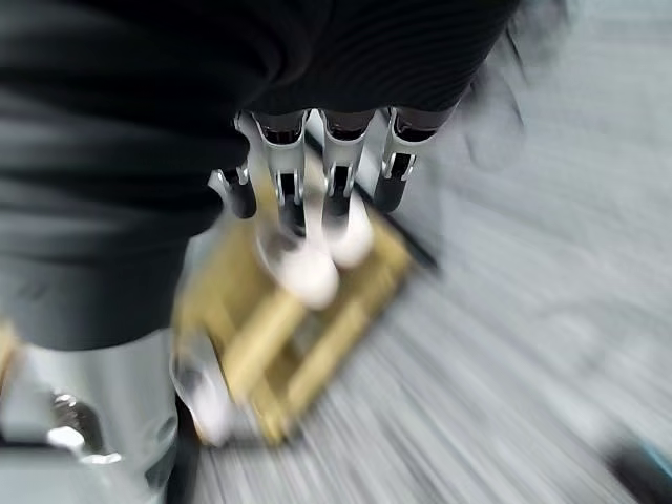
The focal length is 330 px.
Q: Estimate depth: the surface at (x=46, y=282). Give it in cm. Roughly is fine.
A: 6
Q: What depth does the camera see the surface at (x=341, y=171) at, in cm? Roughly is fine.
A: 15
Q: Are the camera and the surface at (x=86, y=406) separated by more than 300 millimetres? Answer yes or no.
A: no
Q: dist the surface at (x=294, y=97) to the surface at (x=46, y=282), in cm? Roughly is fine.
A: 6
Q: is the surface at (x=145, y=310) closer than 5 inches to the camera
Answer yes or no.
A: yes
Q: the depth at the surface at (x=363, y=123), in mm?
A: 121
